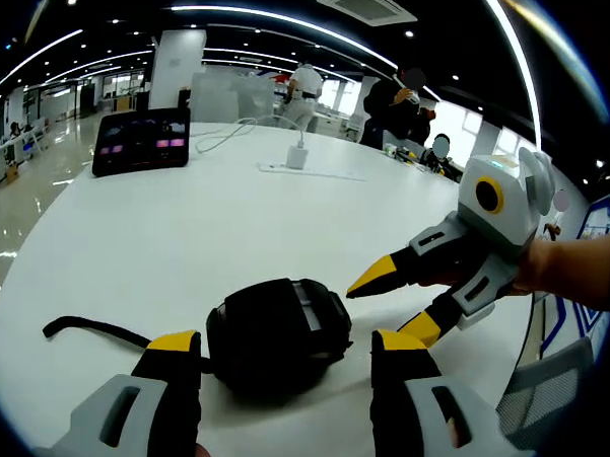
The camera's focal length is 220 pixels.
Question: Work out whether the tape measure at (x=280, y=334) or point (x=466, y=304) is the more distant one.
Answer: Point (x=466, y=304) is the more distant one.

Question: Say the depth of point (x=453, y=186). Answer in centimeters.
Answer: I'd estimate 118.3 centimeters.

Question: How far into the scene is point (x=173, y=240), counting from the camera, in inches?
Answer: Its depth is about 8.6 inches.

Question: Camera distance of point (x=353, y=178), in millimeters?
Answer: Roughly 568 millimeters.

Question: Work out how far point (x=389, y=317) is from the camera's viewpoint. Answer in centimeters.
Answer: Depth: 20.9 centimeters.

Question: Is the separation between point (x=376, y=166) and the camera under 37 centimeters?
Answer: Nope

